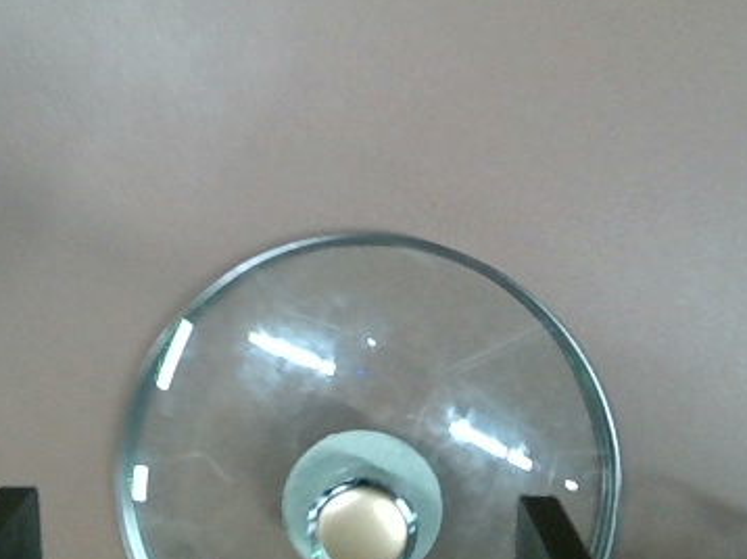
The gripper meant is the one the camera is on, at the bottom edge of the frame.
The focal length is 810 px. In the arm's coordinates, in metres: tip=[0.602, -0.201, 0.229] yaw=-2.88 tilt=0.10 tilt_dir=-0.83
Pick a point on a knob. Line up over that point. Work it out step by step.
Knob: pixel (366, 530)
Where the gripper would land: (332, 360)
Offset right in the picture ≈ 0.016 m
Offset up in the picture ≈ -0.060 m
Picture right, in the arm's axes = (cos(yaw), sin(yaw)) = (cos(-2.88), sin(-2.88)) = (-0.966, -0.259)
Picture up, in the arm's axes = (-sin(yaw), cos(yaw)) = (0.259, -0.966)
Move = offset right × picture right + offset up × picture up = 0.016 × (-0.966, -0.259) + (-0.060) × (0.259, -0.966) = (-0.031, 0.054) m
Goal = tip + move = (0.602, -0.201) + (-0.031, 0.054) = (0.571, -0.147) m
Length of the move = √((-0.031)² + 0.054²) = 0.062 m
Lined up to begin with (within 0.02 m)? 0.062 ≥ 0.02, so no
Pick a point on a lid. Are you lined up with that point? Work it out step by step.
Lid: pixel (282, 347)
Where the gripper would land: (332, 360)
Offset right in the picture ≈ -0.024 m
Offset up in the picture ≈ 0.007 m
Picture right, in the arm's axes = (cos(yaw), sin(yaw)) = (cos(-2.88), sin(-2.88)) = (-0.966, -0.259)
Picture up, in the arm's axes = (-sin(yaw), cos(yaw)) = (0.259, -0.966)
Move = offset right × picture right + offset up × picture up = -0.024 × (-0.966, -0.259) + 0.007 × (0.259, -0.966) = (0.025, -0.001) m
Goal = tip + move = (0.602, -0.201) + (0.025, -0.001) = (0.627, -0.202) m
Length of the move = √(0.025² + (-0.001)²) = 0.025 m
Lined up (within 0.02 m)? 0.025 ≥ 0.02, so no
